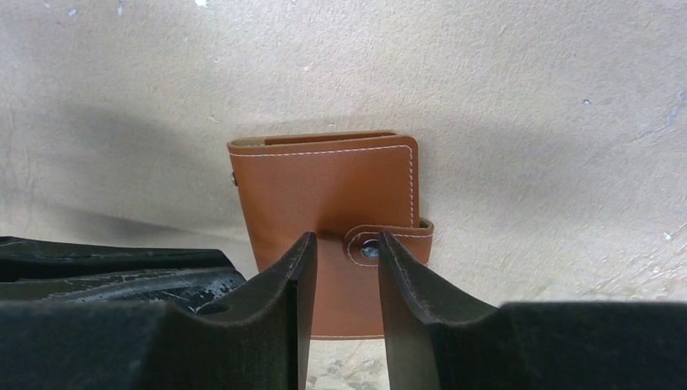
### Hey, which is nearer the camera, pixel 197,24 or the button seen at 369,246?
pixel 197,24

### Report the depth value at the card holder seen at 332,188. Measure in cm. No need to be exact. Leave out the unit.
16

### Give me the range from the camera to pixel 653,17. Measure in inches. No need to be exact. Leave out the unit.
5

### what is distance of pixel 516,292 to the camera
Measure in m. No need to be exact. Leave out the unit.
0.18

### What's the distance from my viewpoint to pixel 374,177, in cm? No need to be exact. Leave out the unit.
15

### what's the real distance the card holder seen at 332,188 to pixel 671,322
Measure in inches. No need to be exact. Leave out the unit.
5

